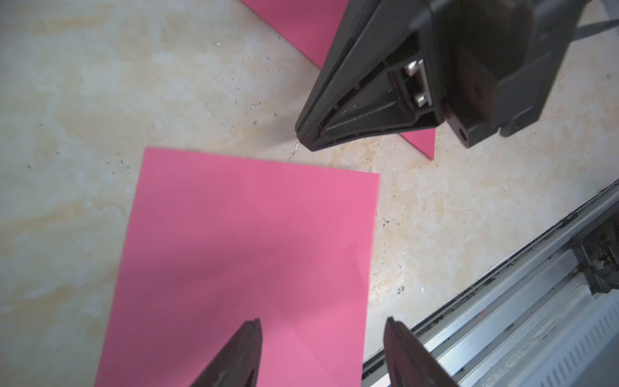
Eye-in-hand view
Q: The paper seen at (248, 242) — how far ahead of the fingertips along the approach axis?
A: 7.9 cm.
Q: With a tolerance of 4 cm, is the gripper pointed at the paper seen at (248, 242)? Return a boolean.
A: False
